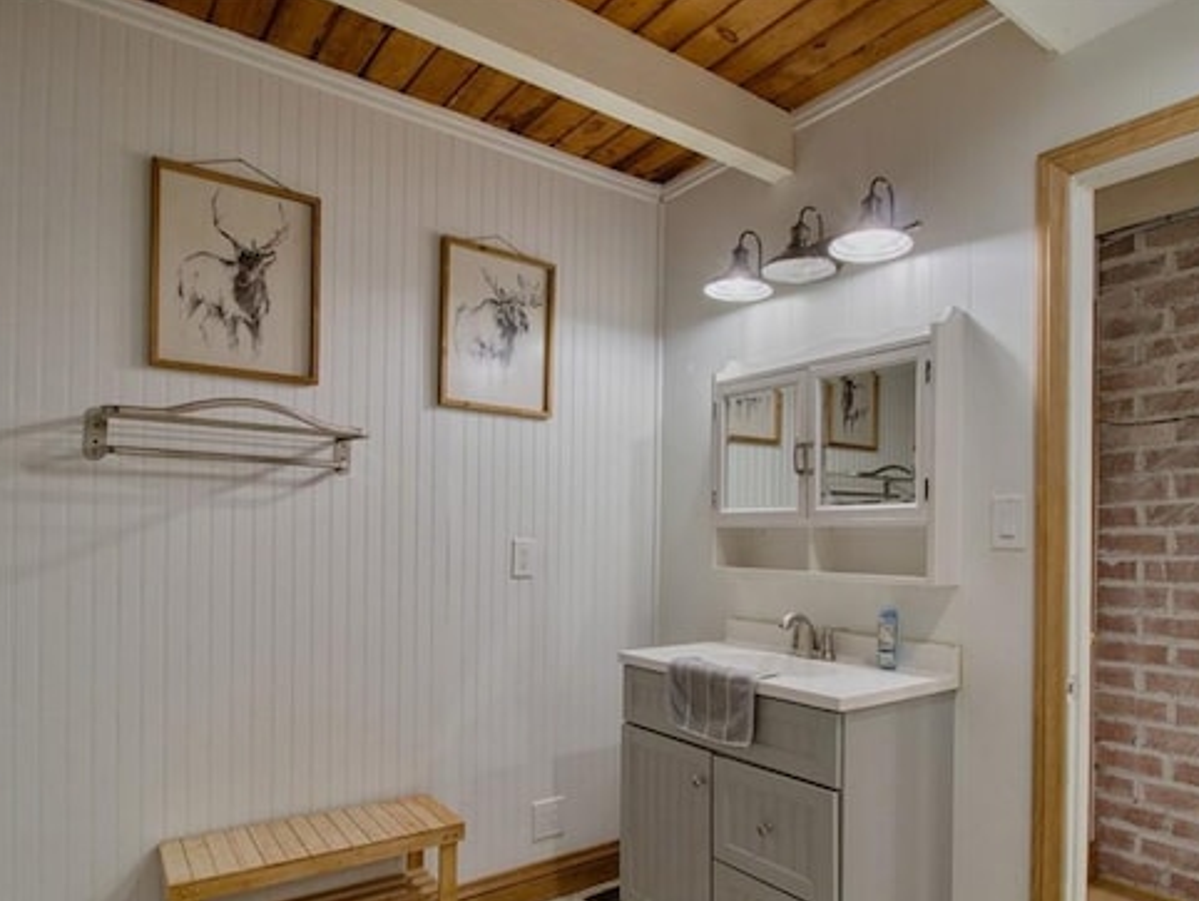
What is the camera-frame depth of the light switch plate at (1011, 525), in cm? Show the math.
Edges: (1009, 494), (1009, 550)
Physical size across the view: about 13.6 cm
Size in pixels = 550 - 494 = 56 px
Focal length: about 780 px
Distance from the camera = focal length * physical size / size in pixels = 780 * 13.6 / 56 = 189.4 cm
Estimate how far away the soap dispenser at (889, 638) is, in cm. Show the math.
Edges: (889, 607), (888, 670)
Physical size across the view: about 16.7 cm
Size in pixels = sqrt((889 - 888)^2 + (670 - 607)^2) = 63 px
Distance from the camera = focal length * physical size / size in pixels = 780 * 16.7 / 63 = 206.8 cm
